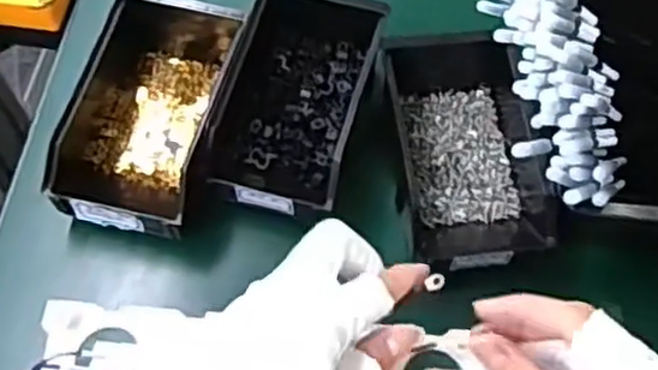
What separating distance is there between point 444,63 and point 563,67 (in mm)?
142

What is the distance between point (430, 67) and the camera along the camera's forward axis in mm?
666

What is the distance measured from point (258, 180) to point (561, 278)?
239 mm

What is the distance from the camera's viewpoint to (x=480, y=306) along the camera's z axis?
38.6 cm

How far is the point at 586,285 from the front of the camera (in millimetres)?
604

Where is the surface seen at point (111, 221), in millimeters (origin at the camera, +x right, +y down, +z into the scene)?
(-153, 25, 587)

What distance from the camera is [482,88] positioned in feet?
2.181

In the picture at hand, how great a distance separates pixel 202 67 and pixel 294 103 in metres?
0.086

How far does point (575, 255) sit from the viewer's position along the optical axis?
60.8 cm

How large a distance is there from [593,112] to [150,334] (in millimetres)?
320

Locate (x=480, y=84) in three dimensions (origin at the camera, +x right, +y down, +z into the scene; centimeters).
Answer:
(12.6, -8.4, 66.6)

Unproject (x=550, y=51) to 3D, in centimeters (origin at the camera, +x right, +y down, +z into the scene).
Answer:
(15.0, -9.1, 54.0)

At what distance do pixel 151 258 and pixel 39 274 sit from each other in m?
0.081

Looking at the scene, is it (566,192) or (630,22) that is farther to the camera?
(630,22)

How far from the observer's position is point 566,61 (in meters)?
0.540

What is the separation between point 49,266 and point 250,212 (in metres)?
0.151

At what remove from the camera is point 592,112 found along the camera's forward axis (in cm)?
54.4

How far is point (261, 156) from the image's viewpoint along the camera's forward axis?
2.029 feet

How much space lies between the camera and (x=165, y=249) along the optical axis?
61.9 centimetres
